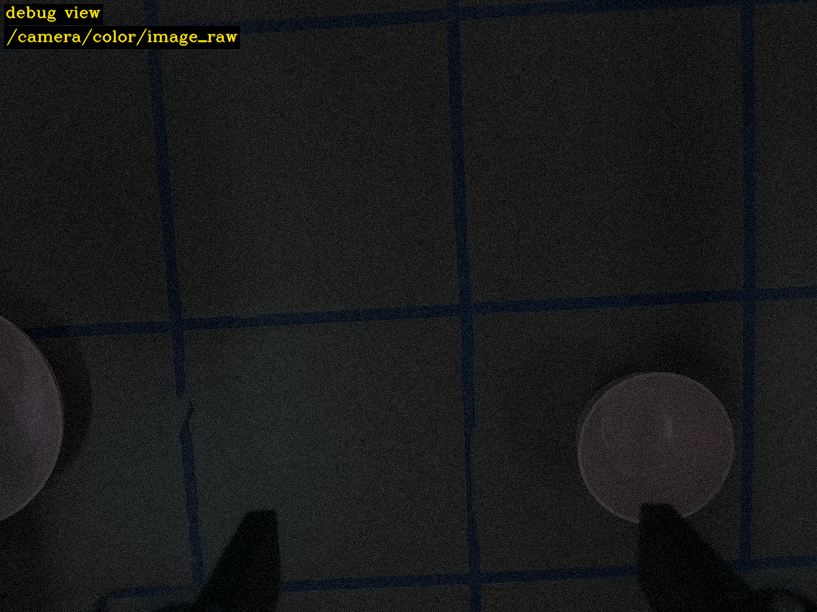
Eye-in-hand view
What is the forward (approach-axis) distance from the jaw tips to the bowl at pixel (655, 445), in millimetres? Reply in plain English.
Around 331mm to go.
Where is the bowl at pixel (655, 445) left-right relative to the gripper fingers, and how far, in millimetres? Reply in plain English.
Roughly 190mm right.
